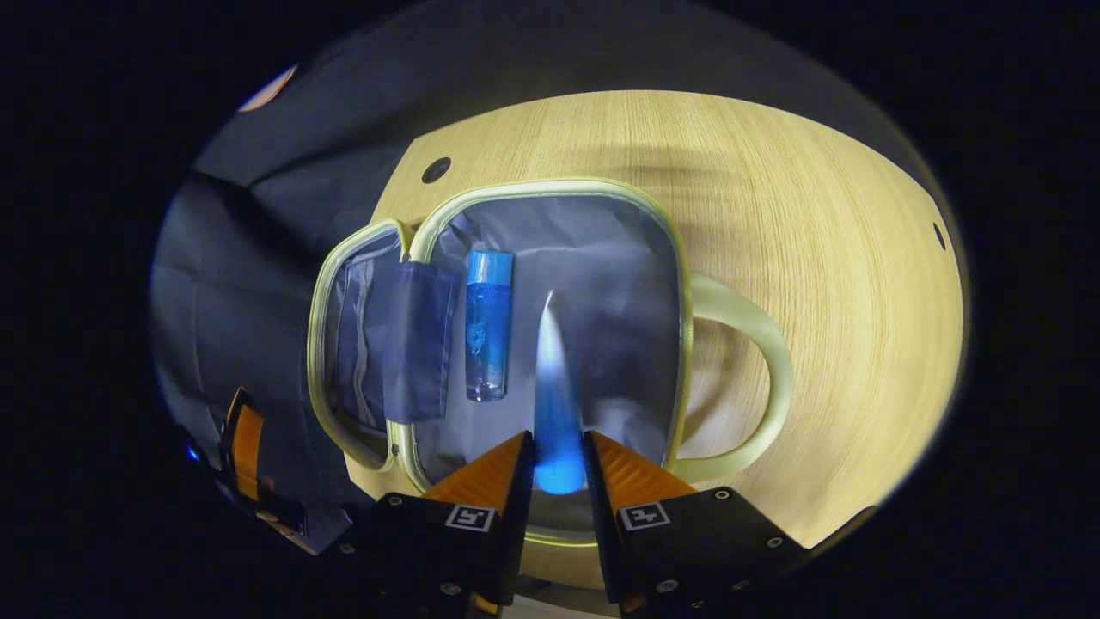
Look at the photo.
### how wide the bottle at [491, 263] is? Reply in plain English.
Roughly 1.5 inches.

